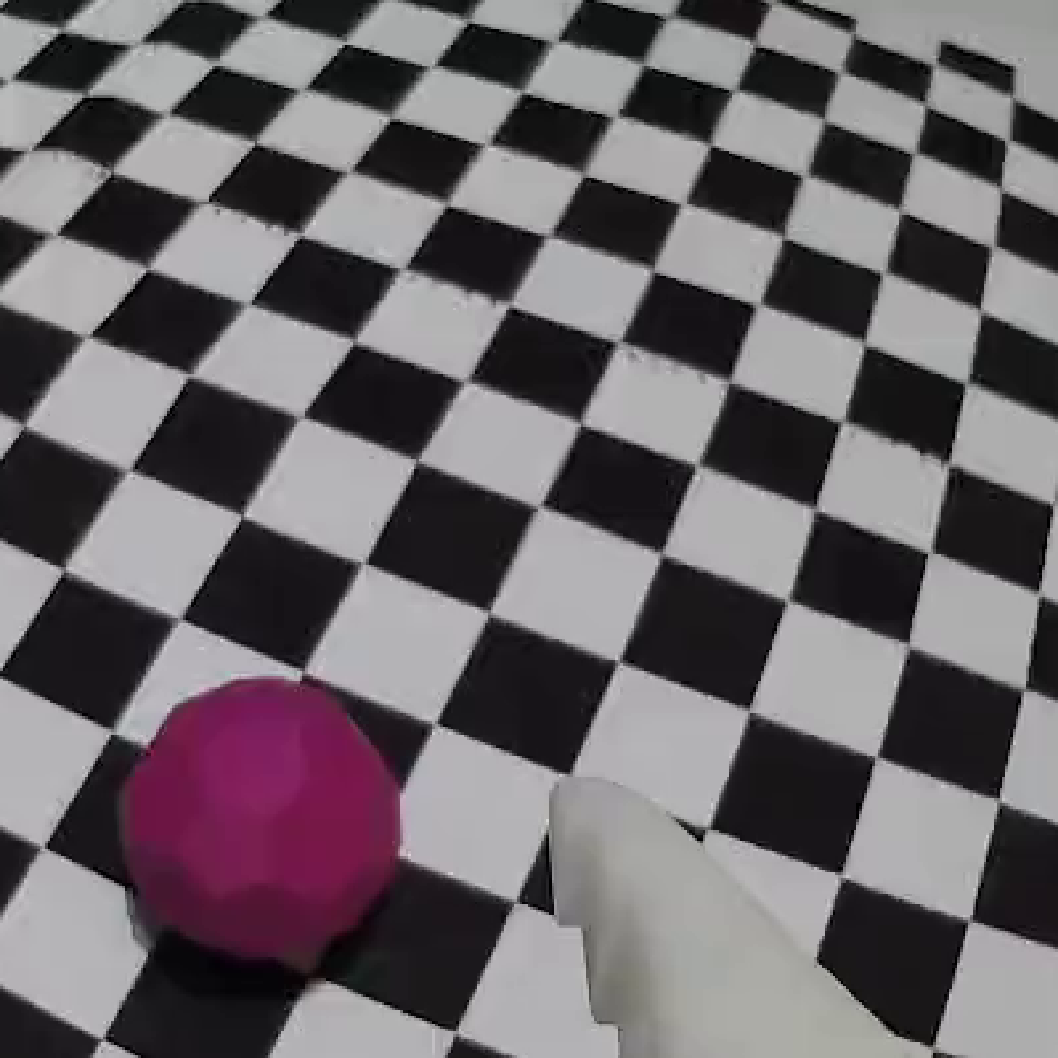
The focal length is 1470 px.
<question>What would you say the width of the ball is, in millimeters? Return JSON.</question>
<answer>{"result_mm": 32}</answer>
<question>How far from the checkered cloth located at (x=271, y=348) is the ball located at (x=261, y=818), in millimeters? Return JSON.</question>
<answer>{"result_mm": 101}</answer>
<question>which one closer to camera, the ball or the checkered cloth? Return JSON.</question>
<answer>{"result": "ball"}</answer>
